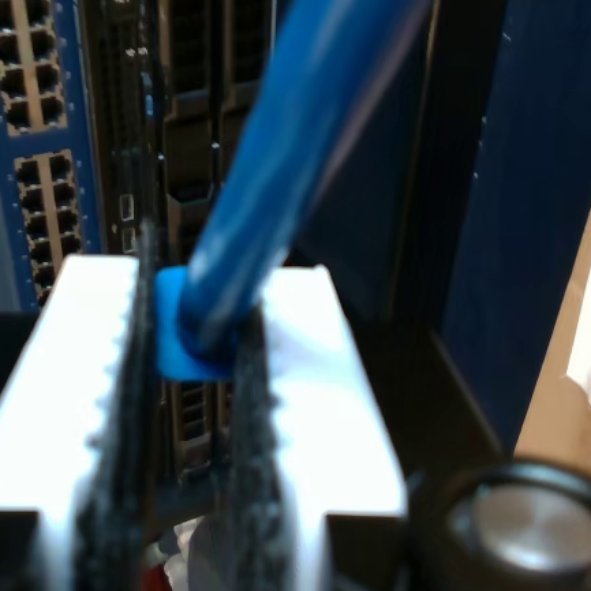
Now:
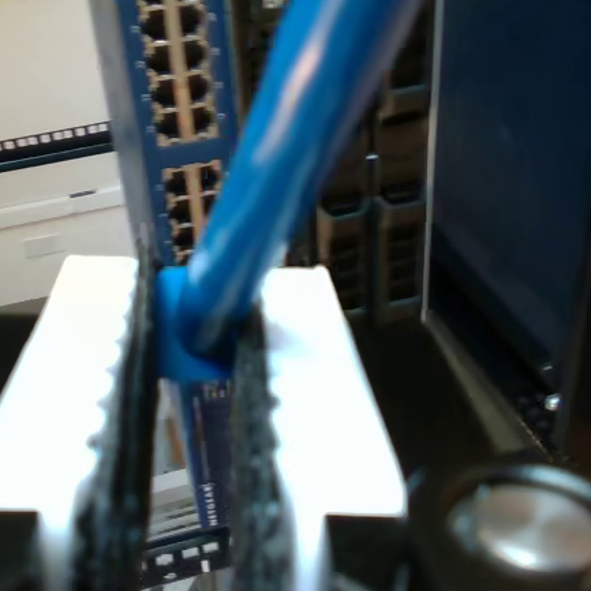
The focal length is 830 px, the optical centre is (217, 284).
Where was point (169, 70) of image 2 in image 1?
[17, 59]
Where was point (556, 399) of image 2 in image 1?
hidden
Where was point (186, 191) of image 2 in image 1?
[38, 181]
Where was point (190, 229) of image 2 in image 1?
[42, 219]
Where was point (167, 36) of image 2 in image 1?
[14, 25]
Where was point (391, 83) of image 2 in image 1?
[234, 76]
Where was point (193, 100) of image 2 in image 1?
[41, 90]
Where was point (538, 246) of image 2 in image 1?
[351, 218]
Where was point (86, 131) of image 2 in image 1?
out of view
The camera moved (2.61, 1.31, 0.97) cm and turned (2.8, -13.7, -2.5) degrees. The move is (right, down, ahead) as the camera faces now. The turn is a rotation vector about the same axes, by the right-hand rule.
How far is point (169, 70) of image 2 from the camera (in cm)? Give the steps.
In image 1: (17, 59)
Lens distortion: small
With the camera's turn undone = (17, 59) rotated by (-2.8, 13.7, 2.5) degrees = (229, 104)
Shift in x = 229 − 169 = 60 px
Pixels from centre = 229 − 217 = 12 px
Depth = (focal length × move right − pixels from centre × move ahead) / shift = (830 × 2.61 − 12 × 0.97) / 60 = (2166.3 − 11.64) / 60 = 2154.66 / 60 = 35.9 cm
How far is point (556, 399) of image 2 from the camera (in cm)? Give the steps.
In image 1: hidden, so can't triangulate
Depth ≈ 54.5 cm
